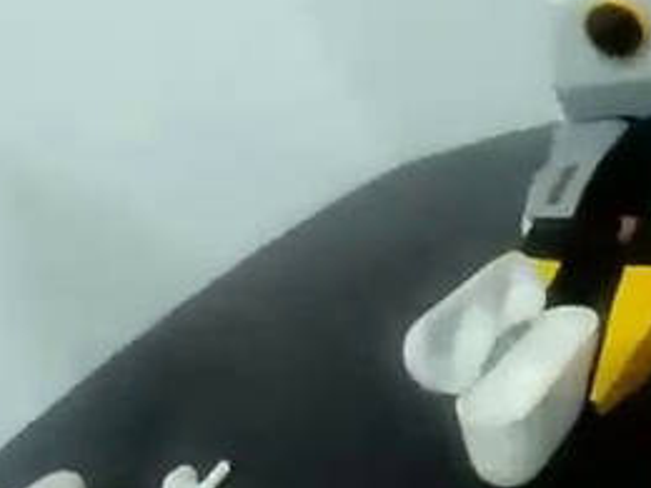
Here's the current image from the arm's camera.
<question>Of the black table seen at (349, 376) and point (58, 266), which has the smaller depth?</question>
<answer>the black table seen at (349, 376)</answer>
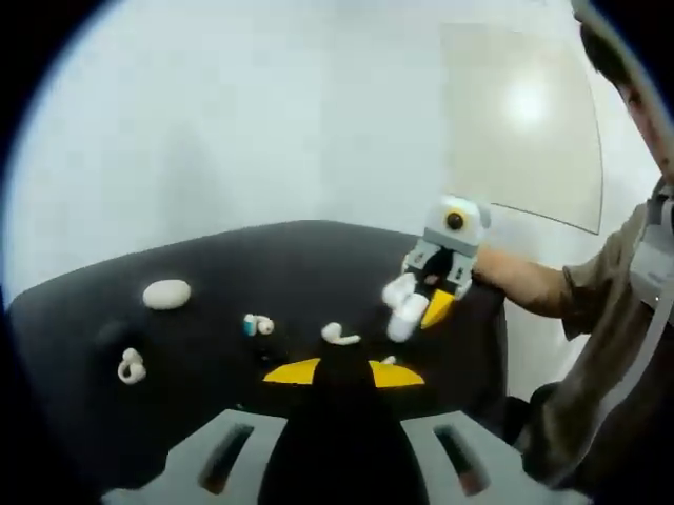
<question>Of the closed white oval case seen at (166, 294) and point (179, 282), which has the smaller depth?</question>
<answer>the closed white oval case seen at (166, 294)</answer>
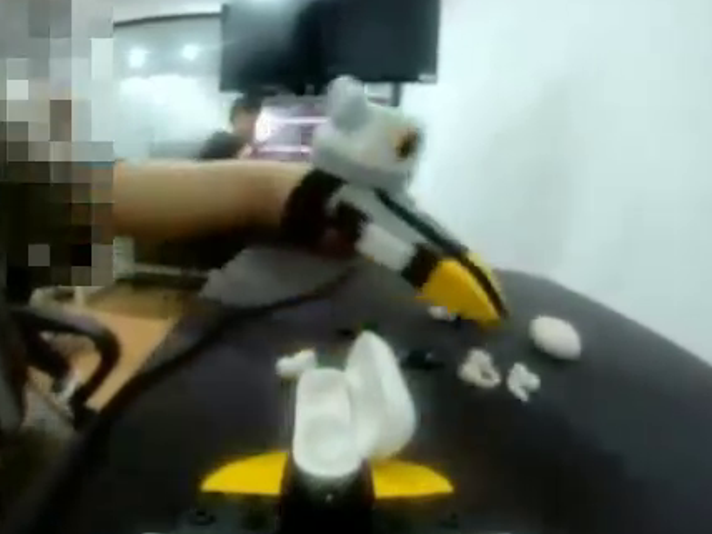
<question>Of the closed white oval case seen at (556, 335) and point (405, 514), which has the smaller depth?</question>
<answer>point (405, 514)</answer>
